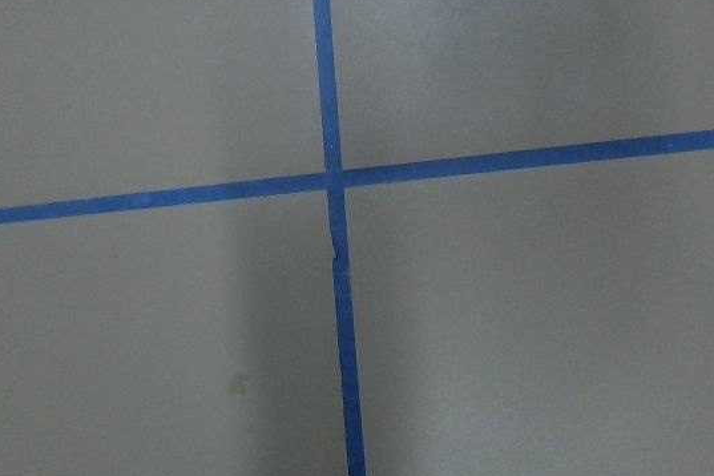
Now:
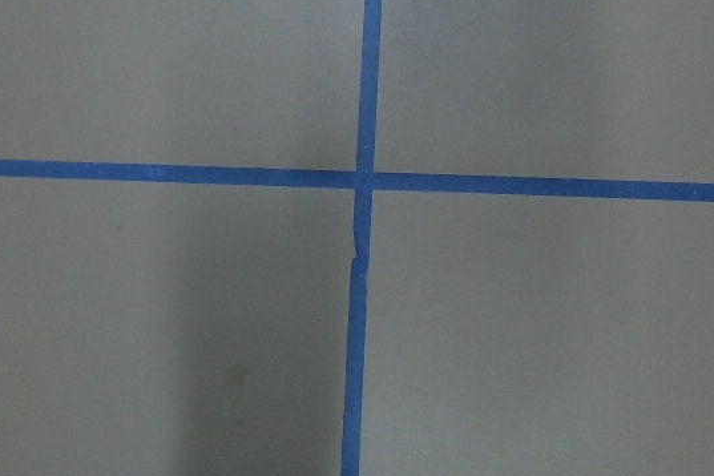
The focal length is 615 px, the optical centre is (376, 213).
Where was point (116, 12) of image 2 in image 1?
[88, 55]
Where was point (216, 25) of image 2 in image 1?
[178, 52]
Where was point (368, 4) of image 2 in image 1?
[317, 7]
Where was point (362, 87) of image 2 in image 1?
[321, 89]
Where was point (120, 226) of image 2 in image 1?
[115, 255]
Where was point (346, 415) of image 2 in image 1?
[346, 412]
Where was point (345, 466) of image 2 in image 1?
[350, 462]
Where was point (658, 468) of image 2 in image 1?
[669, 435]
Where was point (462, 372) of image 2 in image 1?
[453, 358]
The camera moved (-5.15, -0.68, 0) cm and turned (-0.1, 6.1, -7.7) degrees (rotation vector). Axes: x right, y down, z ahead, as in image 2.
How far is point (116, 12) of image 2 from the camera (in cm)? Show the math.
In image 1: (88, 55)
Lens distortion: small
Corrected for the turn = (88, 55) rotated by (0.1, -6.1, 7.7) degrees = (30, 1)
Shift in x = 30 - 116 = -86 px
Pixels from centre = 30 - 376 = -346 px
Depth = (focal length * move right - pixels from centre * move ahead) / shift = (615 * (-5.15) - (-346) * 0) / (-86) = (-3167.25 - 0) / (-86) = -3167.25 / (-86) = 36.8 cm
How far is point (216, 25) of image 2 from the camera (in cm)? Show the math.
In image 1: (178, 52)
Lens distortion: small
Corrected for the turn = (178, 52) rotated by (0.1, -6.1, 7.7) degrees = (128, 14)
Shift in x = 128 - 216 = -88 px
Pixels from centre = 128 - 376 = -248 px
Depth = (focal length * move right - pixels from centre * move ahead) / shift = (615 * (-5.15) - (-248) * 0) / (-88) = (-3167.25 - 0) / (-88) = -3167.25 / (-88) = 36.0 cm
